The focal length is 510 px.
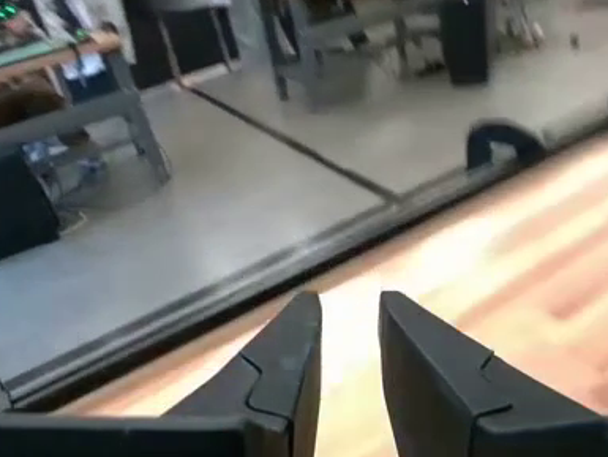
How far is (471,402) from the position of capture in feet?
0.203

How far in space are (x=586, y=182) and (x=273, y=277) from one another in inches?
13.99

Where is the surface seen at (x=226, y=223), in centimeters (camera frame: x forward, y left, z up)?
(254.4, 38.3, 2.4)

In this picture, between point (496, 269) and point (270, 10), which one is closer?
point (496, 269)

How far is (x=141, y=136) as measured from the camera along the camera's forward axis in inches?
122.05

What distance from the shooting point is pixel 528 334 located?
0.387 meters

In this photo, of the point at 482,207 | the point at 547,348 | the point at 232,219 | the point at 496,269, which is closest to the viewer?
the point at 547,348

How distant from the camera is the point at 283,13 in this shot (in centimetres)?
363.2

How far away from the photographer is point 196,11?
5.195 m

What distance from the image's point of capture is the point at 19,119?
2.927 meters

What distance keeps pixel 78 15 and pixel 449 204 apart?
3.204m

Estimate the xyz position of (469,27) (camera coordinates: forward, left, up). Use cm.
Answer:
(336.2, -109.7, 132.8)

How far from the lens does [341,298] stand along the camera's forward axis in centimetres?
46.8

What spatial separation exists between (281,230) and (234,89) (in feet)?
9.002

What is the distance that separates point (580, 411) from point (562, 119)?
10.119ft

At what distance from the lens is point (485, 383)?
66 mm

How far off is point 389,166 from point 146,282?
135.6cm

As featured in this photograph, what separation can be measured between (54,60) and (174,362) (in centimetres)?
266.6

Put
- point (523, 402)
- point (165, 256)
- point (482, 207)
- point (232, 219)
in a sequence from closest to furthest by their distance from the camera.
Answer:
point (523, 402) → point (482, 207) → point (165, 256) → point (232, 219)

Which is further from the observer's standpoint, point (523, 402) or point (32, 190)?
point (32, 190)

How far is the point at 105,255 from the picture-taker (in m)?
2.516

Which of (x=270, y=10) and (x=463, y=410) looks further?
(x=270, y=10)

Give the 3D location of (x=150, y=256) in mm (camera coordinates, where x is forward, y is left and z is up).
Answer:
(2413, 720, -133)
